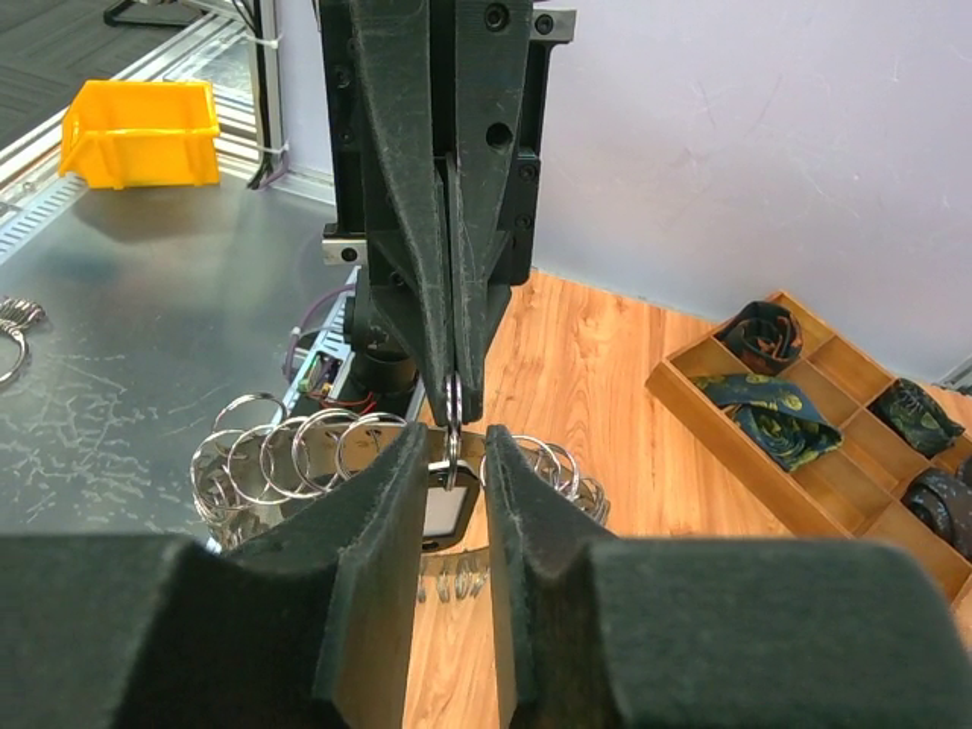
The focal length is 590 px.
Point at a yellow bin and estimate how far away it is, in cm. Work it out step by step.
Position in the image: (132, 132)
Edges: (63, 135), (217, 135)
Apparent span = 217 - 63 = 154 px
Actual span: about 18.3 cm
Distance from the camera = focal length * actual span / apparent span = 590 * 18.3 / 154 = 70.1 cm
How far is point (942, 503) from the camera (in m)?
0.563
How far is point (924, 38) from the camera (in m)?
0.567
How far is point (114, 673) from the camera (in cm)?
2.9
